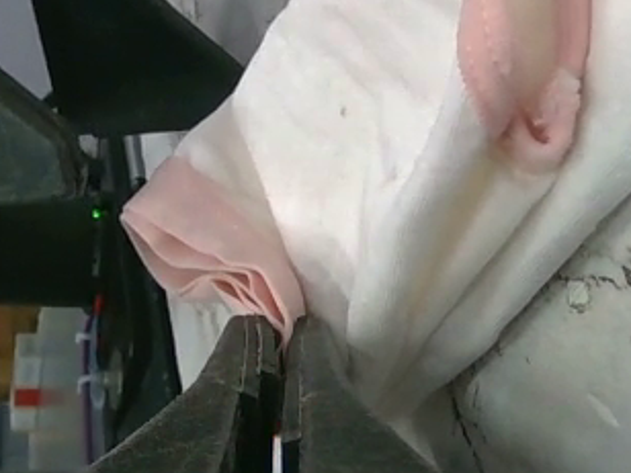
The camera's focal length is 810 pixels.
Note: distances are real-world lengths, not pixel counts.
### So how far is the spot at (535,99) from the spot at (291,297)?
Approximately 6.3 cm.

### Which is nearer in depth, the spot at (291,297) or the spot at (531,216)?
The spot at (531,216) is nearer.

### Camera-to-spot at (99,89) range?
25.2 cm.

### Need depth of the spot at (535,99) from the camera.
Roughly 10.0 cm from the viewpoint.

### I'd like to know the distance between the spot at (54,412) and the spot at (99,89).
~51.7 cm

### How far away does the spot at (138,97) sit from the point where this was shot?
24.7 cm from the camera.

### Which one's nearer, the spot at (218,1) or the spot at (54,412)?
It's the spot at (218,1).

